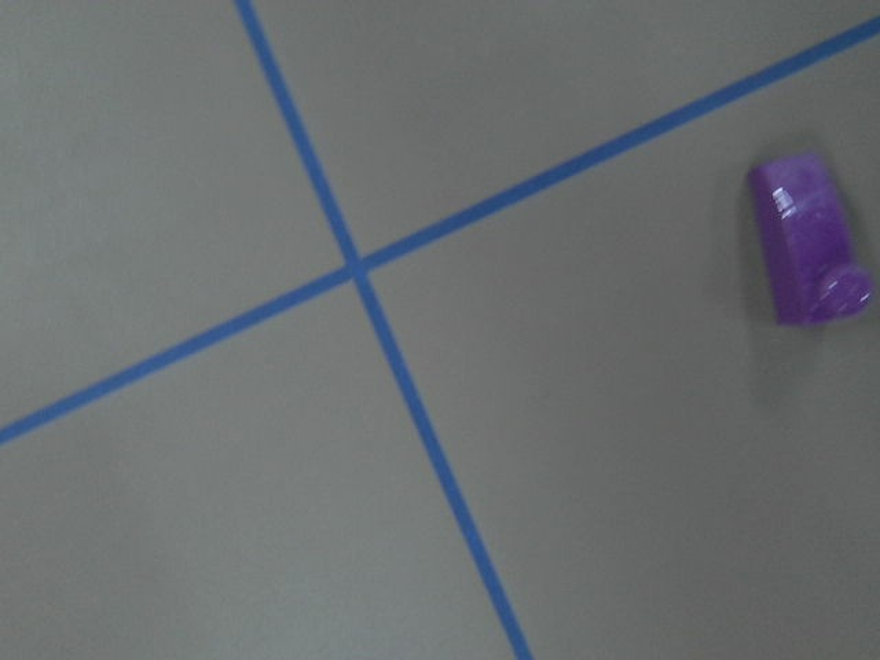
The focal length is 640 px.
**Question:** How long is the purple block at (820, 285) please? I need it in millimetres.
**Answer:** Looks like 94mm.

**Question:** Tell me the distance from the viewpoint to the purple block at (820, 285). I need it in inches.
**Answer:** About 13.8in from the camera.

